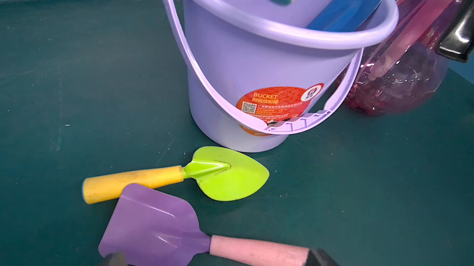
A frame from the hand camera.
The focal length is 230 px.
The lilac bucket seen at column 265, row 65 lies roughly 124 millimeters from the fingertips.
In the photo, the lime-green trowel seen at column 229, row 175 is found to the right of the gripper.
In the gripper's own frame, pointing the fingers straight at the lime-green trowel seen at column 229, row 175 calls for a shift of 14 millimeters to the right and 71 millimeters down.
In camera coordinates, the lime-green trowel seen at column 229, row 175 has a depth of 250 millimeters.
